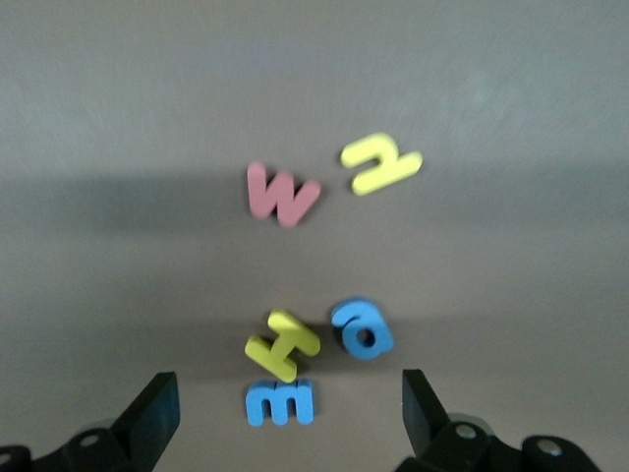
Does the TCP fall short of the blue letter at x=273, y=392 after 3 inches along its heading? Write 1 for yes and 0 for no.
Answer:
0
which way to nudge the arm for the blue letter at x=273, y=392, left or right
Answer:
Left.
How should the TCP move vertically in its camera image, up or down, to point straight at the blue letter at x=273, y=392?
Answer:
Down.
